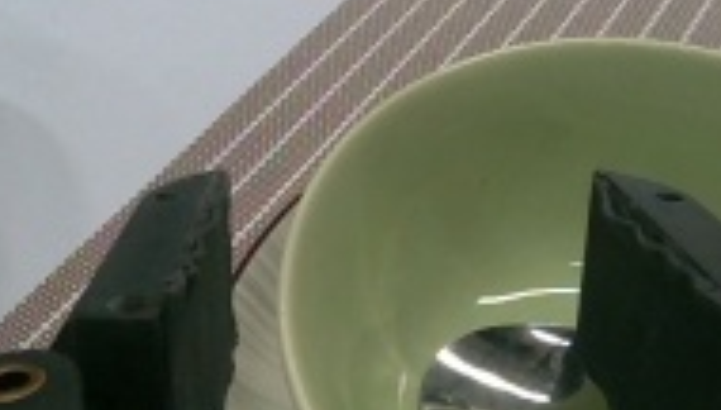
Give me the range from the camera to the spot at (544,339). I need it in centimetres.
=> 17.6 cm.
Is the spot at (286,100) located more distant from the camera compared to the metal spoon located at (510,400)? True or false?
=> True.
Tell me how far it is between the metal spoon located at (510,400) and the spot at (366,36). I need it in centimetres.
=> 16.3 cm.
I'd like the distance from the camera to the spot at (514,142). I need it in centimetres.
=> 18.1 cm.
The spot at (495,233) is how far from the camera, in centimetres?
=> 19.2 cm.
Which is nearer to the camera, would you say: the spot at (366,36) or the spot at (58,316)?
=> The spot at (58,316).
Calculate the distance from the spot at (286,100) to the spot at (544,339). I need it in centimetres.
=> 13.3 cm.
